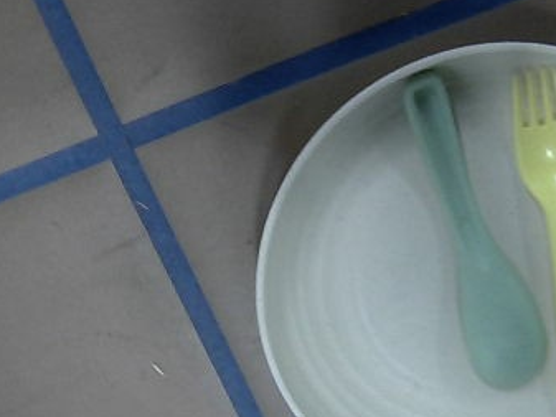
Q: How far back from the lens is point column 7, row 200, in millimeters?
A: 291 mm
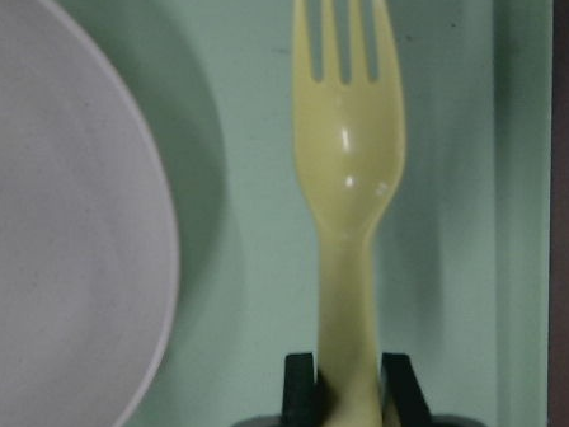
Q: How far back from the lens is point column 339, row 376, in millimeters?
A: 148 mm
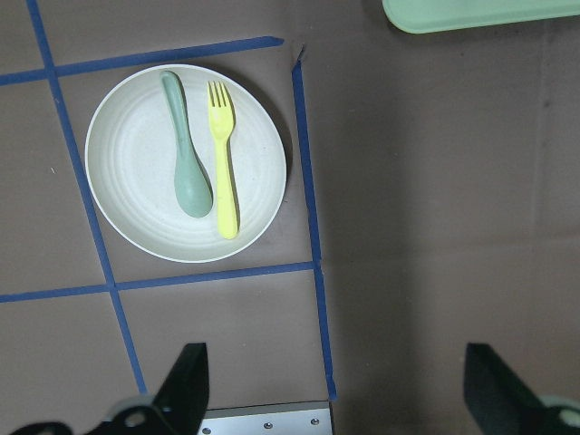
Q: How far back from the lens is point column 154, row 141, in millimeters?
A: 436 mm
